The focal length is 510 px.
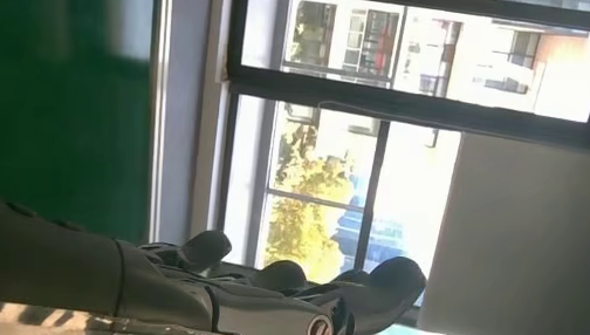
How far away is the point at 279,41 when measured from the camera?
2603mm

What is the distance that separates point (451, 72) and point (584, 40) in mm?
576

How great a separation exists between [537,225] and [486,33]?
0.904m

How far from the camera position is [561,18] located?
7.294ft

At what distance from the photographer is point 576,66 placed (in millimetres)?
2242

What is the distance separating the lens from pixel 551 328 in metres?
2.316

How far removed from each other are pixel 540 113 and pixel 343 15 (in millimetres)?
1030

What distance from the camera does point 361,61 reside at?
250.1cm

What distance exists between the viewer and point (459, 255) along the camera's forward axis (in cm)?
239.8

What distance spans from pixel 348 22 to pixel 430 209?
1007 millimetres

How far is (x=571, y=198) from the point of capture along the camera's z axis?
7.300 ft

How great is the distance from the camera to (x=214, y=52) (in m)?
2.422

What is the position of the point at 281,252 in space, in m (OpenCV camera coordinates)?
(-0.077, 0.474, 2.860)

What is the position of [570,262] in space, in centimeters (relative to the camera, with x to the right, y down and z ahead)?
(121.2, 41.8, 225.4)

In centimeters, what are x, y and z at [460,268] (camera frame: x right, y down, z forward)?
(77.6, 47.3, 240.3)

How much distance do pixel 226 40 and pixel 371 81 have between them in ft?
2.459

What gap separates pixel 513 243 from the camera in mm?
2320

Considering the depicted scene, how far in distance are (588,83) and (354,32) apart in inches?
42.53
